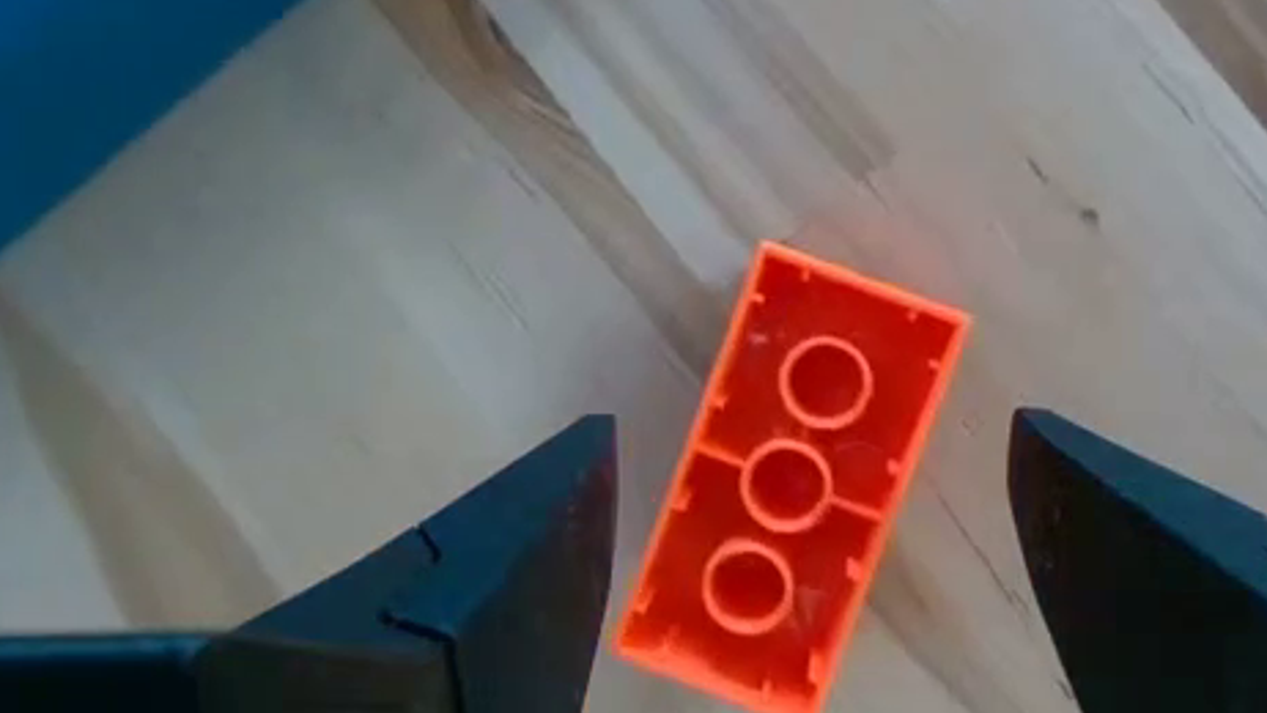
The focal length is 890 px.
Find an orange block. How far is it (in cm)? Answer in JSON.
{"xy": [835, 371], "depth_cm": 12.9}
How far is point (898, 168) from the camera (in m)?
0.148
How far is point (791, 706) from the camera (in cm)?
12.8
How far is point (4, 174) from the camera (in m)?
0.143
